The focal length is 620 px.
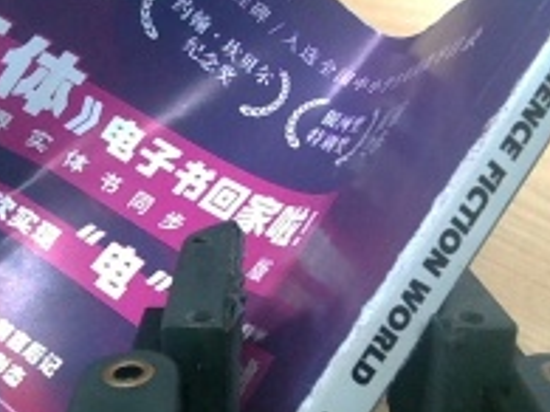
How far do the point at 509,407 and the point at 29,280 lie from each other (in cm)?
10.0

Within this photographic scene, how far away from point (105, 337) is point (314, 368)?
61 millimetres

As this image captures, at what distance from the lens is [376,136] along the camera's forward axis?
0.096 metres

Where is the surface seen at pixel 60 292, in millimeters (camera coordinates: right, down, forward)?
(-45, 18, 126)

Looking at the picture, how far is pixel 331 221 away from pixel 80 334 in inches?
2.39

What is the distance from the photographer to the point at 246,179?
130mm

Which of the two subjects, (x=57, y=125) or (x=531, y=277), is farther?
(x=531, y=277)

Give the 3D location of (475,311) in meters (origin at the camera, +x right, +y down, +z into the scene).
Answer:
(0.023, 0.012, 0.071)

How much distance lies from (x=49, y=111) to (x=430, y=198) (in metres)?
0.105

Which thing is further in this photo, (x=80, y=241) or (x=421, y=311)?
(x=80, y=241)

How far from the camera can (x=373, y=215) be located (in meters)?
0.077

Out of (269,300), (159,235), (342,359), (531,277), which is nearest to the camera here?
(342,359)

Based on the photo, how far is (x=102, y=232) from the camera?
0.428 ft

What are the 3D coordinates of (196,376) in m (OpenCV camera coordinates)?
(-0.009, 0.019, 0.066)

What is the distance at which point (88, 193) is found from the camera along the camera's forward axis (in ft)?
0.444

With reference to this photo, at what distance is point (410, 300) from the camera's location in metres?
0.064

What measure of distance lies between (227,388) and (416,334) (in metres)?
0.021

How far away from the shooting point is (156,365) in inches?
2.54

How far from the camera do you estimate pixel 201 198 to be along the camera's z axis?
130mm

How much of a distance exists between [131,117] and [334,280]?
8.2cm

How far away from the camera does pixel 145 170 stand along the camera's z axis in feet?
0.443

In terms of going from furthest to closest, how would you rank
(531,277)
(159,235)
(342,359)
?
(531,277) → (159,235) → (342,359)
